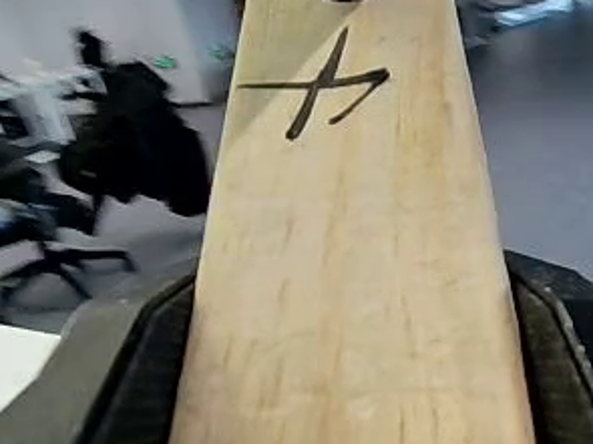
| d(the point at [348, 366], the marked leg at [358, 191]) | 27 millimeters. |
| d(the point at [276, 416], the point at [232, 338]) | 12 millimeters. |
| d(the point at [407, 141], the point at [409, 350]) | 34 millimeters. |
| d(the point at [198, 414], the point at [187, 374]) | 5 millimeters. |
| the point at [276, 416] camera distance | 71 millimeters. |
| the marked leg at [358, 191] camera distance | 88 millimeters. |
| the point at [407, 141] distance from lens | 91 millimeters. |
| the point at [232, 338] distance from viewpoint | 78 millimeters. |
